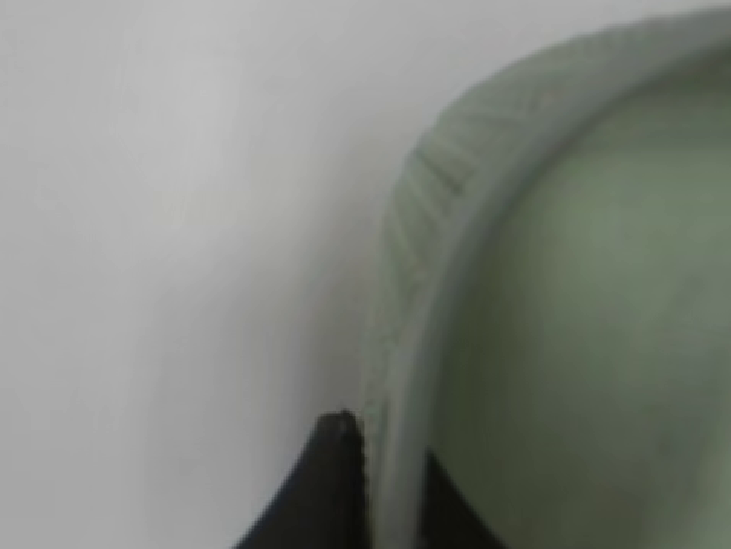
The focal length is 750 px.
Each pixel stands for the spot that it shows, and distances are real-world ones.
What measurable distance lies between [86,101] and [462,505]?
183mm

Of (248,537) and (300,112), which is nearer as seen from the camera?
(248,537)

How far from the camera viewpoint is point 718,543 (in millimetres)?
194

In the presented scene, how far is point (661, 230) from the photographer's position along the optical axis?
181 millimetres

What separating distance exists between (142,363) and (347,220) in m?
0.079

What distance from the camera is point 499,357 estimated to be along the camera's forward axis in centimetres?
17.8

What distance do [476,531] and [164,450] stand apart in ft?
0.584

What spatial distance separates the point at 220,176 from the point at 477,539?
167 millimetres

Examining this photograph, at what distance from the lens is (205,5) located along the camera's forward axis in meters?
0.221

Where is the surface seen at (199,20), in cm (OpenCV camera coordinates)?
(-4.9, -7.5, 22.1)

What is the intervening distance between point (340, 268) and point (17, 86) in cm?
11.0

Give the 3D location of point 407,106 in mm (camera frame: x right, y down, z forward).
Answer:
(13, -51, 226)

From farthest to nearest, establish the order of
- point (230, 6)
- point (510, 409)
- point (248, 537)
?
point (230, 6) > point (510, 409) > point (248, 537)

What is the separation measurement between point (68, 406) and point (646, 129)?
0.188 metres

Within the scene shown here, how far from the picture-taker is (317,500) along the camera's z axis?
9.0cm

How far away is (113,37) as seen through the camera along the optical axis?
22.2cm

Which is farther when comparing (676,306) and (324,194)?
(324,194)

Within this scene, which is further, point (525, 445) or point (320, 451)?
point (525, 445)

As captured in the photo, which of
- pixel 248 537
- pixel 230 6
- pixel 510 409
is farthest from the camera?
pixel 230 6

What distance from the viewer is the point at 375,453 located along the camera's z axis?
0.106 meters

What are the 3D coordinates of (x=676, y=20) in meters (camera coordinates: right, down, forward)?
(0.086, -0.071, 0.212)

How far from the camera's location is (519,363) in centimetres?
17.9

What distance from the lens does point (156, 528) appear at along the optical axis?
24.6 centimetres
